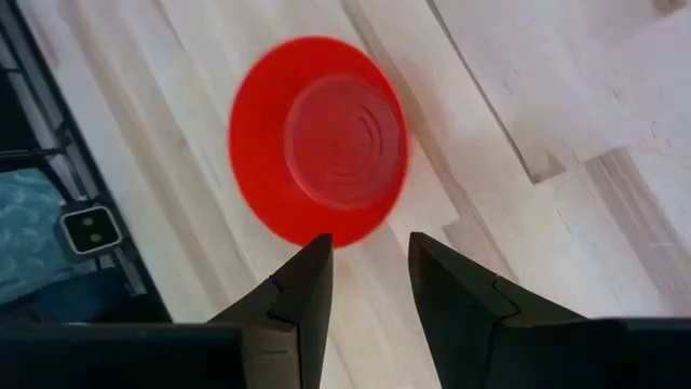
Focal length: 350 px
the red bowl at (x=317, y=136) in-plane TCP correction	left by 0.03 meters and up by 0.01 meters
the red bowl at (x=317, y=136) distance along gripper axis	0.15 meters
